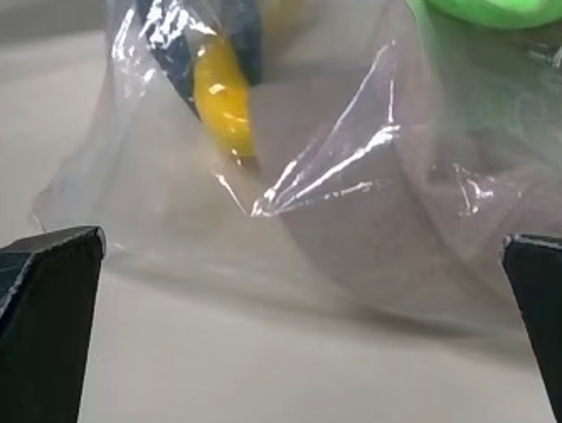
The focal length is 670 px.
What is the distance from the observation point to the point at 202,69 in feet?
0.898

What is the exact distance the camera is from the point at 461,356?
0.244 metres

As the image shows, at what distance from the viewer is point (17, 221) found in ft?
0.935

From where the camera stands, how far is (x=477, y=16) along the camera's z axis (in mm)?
262

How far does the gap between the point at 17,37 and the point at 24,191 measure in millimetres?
118

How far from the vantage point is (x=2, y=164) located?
1.003ft

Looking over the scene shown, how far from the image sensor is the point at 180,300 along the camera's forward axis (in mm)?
261

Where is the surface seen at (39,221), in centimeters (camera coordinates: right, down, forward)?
(-10.5, 0.4, 28.4)

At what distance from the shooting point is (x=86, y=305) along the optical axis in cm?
9.2

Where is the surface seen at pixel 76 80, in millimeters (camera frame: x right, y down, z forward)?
(-106, -69, 341)

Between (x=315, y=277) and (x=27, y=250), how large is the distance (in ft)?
0.629

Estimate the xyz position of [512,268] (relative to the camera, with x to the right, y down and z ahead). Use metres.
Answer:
(0.035, 0.009, 0.101)

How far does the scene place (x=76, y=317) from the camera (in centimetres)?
8.6

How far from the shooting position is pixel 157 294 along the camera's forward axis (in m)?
0.263
